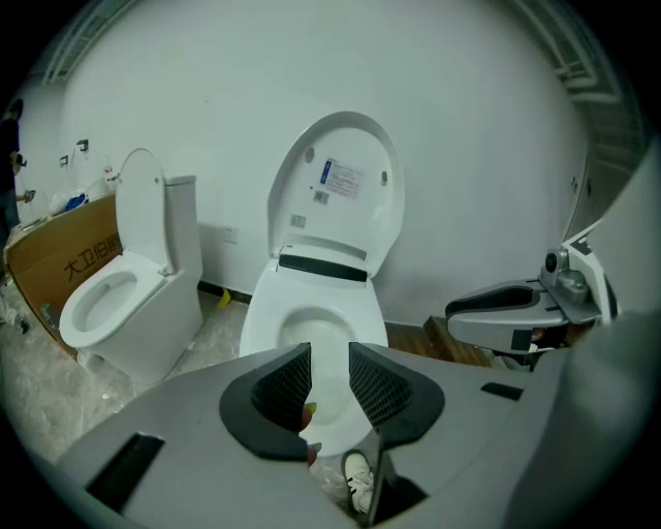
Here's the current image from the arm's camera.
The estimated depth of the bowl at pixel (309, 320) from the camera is 22.5in.
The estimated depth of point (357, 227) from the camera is 20.9in.
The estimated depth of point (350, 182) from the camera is 19.0in.
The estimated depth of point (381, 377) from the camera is 2.6in.
